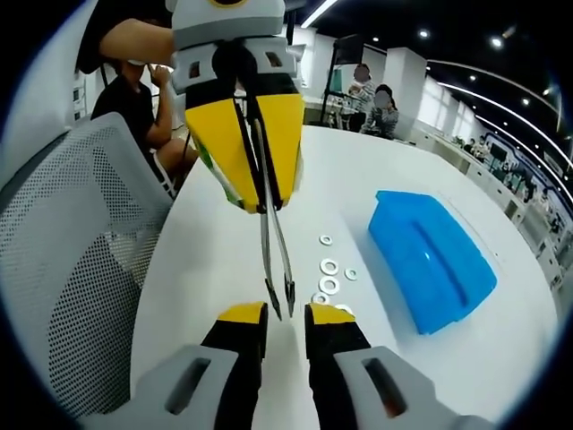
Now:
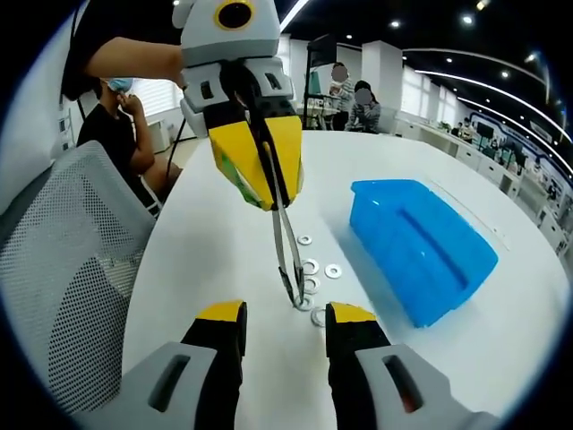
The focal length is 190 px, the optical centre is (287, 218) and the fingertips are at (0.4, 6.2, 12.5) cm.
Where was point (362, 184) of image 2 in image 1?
[385, 193]
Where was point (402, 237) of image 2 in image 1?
[414, 250]
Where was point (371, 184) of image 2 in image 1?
[392, 195]
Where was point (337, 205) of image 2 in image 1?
[359, 210]
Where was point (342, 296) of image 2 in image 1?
[357, 299]
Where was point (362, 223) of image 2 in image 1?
[380, 231]
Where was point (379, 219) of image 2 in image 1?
[395, 229]
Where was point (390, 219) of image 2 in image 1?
[406, 230]
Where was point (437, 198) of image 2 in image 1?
[449, 216]
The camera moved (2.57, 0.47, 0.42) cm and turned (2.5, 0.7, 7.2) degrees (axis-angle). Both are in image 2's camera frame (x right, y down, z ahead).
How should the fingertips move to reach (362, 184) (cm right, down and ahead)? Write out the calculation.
Same point in image 1: (385, 193)
Lens distortion: too large to triangulate
Depth ≈ 20.1 cm
Right of the camera ≈ 8.5 cm
Down from the camera ≈ -3.9 cm
From the fingertips = (right, down, depth) − fingertips = (8.5, -3.9, 20.1) − (0.4, 6.2, 12.5) = (8.1, -10.1, 7.6) cm
Would closing now pinch that exact spot? no
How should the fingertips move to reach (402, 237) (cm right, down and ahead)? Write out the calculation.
Same point in image 1: (414, 250)
Lens distortion: too large to triangulate
Depth ≈ 13.5 cm
Right of the camera ≈ 9.5 cm
Down from the camera ≈ 1.6 cm
From the fingertips = (right, down, depth) − fingertips = (9.5, 1.6, 13.5) − (0.4, 6.2, 12.5) = (9.1, -4.6, 1.0) cm
Would closing now pinch that exact spot? no
